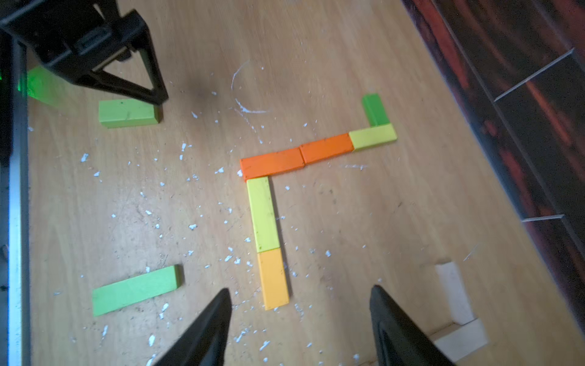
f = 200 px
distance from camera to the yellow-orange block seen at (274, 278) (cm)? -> 24.8 centimetres
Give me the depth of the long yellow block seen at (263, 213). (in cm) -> 26.8 centimetres
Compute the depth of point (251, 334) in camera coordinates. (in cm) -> 23.8 centimetres
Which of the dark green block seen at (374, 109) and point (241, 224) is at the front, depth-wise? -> point (241, 224)
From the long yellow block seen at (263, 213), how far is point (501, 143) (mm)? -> 496 millimetres
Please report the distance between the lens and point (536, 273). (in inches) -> 14.2 inches
